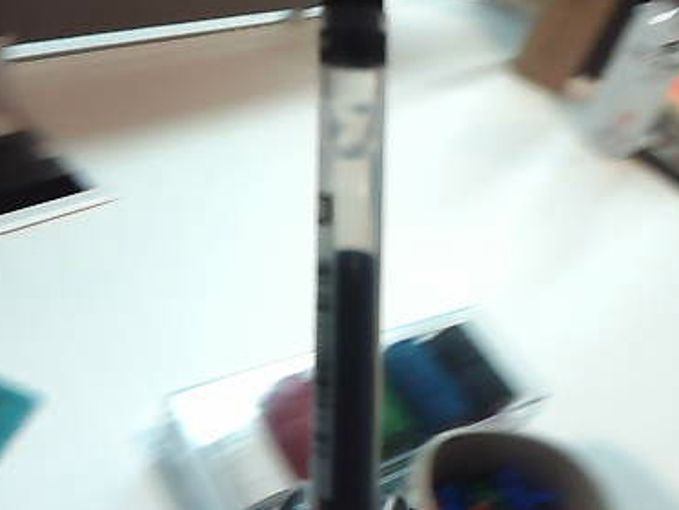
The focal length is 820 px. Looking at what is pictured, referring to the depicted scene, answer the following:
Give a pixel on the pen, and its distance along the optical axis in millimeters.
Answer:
(350, 252), 88 millimeters

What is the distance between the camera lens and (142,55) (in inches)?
27.10

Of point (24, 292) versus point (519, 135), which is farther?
point (519, 135)

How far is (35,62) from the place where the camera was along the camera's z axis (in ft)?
2.083

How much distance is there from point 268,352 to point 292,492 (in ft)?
0.398

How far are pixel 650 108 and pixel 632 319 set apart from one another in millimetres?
252

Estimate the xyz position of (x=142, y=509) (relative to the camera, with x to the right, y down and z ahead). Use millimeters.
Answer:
(-91, 118, 410)

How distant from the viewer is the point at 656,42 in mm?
731

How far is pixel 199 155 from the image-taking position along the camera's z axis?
0.616m

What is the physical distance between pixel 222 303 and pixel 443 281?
0.167m

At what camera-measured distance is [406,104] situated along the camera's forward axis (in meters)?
0.770

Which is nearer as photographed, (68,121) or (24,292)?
(24,292)

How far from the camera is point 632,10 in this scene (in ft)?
2.796

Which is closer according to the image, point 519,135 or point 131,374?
point 131,374

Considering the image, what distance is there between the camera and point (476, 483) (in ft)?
1.455

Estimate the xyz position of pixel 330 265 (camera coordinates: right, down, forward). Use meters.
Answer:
(-0.001, 0.001, 0.089)

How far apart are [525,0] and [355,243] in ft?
3.524

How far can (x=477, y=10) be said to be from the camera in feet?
3.265
